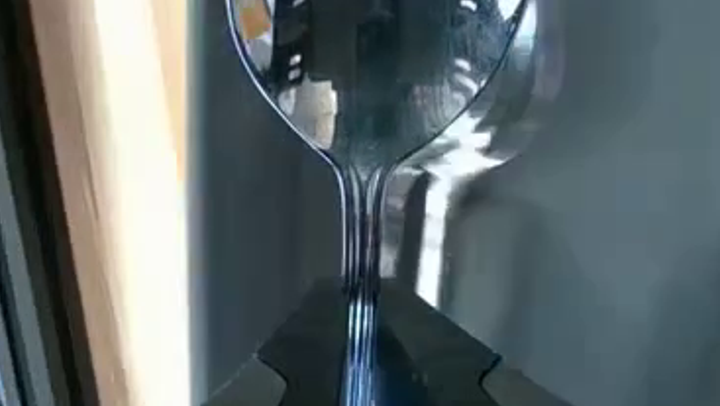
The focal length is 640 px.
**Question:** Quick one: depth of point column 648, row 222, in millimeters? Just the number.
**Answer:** 158

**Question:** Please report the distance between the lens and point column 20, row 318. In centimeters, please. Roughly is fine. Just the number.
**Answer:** 17

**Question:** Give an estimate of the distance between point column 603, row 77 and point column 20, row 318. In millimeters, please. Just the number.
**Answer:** 167

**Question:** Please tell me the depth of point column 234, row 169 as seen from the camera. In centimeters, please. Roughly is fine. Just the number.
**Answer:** 16

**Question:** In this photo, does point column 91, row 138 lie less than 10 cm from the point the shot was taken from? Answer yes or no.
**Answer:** No.

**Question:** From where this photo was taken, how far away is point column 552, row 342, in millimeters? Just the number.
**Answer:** 170

